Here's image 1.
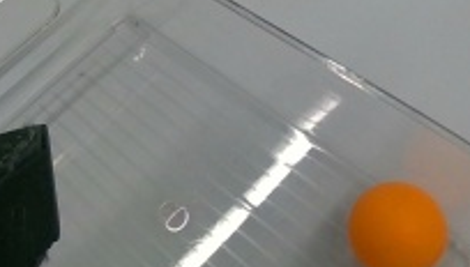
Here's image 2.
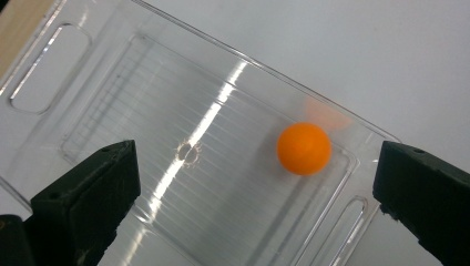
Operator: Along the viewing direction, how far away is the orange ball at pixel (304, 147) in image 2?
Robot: 0.174 m.
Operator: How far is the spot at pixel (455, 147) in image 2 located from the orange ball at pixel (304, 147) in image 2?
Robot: 0.128 m.
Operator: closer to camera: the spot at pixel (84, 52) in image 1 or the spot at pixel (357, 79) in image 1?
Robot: The spot at pixel (357, 79) in image 1.
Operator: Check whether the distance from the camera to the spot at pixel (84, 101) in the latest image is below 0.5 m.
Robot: Yes.
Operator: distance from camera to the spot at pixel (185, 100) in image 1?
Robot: 0.296 m.
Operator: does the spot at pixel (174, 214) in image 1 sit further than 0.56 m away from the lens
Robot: No.
